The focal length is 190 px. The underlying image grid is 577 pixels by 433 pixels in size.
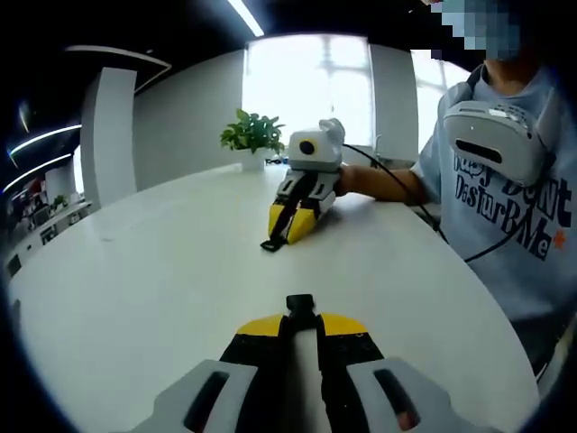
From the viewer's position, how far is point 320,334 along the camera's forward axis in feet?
0.297

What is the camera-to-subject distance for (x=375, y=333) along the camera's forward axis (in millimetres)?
107

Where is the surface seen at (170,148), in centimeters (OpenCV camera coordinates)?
(-191.2, -119.1, 226.0)

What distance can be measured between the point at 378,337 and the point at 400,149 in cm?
250.5

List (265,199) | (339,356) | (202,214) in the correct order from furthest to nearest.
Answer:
1. (265,199)
2. (202,214)
3. (339,356)

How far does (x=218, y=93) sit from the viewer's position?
6.468ft

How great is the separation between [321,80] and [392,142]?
119.4 centimetres

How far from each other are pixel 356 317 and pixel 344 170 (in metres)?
0.260

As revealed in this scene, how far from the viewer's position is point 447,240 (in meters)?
0.246

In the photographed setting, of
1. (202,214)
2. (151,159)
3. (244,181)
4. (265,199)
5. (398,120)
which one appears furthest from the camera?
(151,159)

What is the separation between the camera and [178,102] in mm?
1994

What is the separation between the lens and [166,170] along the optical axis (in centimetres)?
238.6

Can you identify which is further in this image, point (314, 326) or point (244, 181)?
point (244, 181)

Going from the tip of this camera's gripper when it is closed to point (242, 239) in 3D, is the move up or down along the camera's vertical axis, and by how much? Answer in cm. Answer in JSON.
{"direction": "up", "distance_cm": 3.4}

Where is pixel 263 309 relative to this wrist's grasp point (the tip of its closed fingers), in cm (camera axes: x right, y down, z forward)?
(-2.2, 1.3, 0.9)

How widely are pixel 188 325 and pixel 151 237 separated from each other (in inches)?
8.53

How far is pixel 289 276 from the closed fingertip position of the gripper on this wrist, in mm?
48

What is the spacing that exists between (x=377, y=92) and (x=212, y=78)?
2.227 meters

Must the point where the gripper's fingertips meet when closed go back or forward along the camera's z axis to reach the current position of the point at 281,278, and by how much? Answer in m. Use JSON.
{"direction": "forward", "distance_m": 0.045}

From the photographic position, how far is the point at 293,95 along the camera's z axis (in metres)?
1.994

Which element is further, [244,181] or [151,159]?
[151,159]

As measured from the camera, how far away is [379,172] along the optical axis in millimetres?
358

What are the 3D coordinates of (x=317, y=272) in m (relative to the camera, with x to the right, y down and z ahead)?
(0.020, 0.043, 0.175)

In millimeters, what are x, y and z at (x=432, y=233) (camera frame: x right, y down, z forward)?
(211, 10, 242)

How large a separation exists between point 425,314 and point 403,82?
276.6 cm

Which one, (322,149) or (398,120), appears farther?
(398,120)

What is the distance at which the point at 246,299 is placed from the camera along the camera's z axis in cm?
14.3
